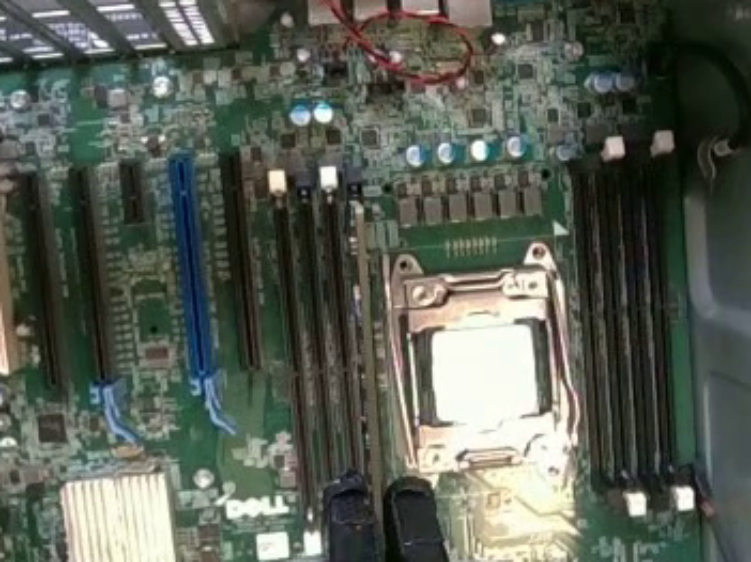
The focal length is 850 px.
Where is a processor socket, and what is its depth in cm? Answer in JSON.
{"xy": [480, 347], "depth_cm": 34.8}
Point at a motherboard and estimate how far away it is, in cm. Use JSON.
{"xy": [234, 278], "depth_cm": 34.8}
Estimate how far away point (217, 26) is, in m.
0.304
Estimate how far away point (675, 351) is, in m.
0.355
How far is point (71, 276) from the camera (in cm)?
34.8
